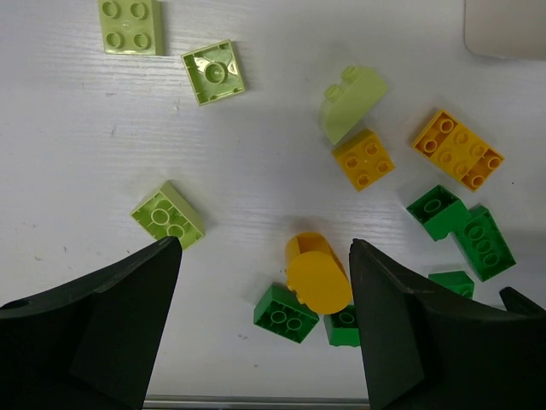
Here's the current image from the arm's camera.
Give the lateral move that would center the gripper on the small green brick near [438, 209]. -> 128 millimetres right.
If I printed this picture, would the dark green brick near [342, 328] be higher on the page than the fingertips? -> No.
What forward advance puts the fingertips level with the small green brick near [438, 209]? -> The small green brick near [438, 209] is 75 millimetres ahead.
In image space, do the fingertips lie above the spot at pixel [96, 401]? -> Yes.
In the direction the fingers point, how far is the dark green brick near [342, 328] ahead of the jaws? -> The dark green brick near [342, 328]: 18 millimetres.
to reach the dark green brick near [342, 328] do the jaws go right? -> yes
